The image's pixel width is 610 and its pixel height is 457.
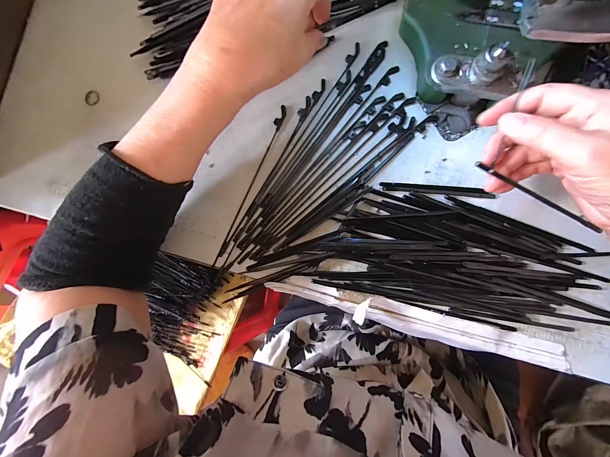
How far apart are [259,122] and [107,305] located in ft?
0.687

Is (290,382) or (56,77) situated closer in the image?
(290,382)

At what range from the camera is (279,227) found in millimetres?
269

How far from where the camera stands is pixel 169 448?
0.503ft

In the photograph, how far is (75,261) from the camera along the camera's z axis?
7.53 inches

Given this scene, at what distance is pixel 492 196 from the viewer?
0.248 m

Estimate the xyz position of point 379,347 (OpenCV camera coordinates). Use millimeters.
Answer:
(94, 149, 340)

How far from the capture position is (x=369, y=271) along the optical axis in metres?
0.253

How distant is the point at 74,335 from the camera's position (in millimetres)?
166

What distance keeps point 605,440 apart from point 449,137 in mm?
538

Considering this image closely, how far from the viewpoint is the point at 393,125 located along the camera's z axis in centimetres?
26.2

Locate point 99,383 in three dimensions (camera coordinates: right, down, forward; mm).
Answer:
(-117, 88, 154)

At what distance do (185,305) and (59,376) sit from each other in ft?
1.072

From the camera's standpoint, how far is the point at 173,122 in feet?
0.636

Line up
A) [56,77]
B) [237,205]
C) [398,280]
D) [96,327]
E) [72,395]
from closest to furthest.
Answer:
[72,395]
[96,327]
[398,280]
[237,205]
[56,77]

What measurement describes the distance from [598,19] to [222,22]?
230mm

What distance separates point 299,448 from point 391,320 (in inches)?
4.91

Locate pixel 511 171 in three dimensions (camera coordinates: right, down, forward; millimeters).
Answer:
(167, -46, 217)

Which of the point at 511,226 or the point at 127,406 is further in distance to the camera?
the point at 511,226

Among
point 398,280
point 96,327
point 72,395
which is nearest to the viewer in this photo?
point 72,395

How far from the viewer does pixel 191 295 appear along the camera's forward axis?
0.456 metres

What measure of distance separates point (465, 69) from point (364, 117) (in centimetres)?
9.0

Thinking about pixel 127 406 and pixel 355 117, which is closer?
pixel 127 406
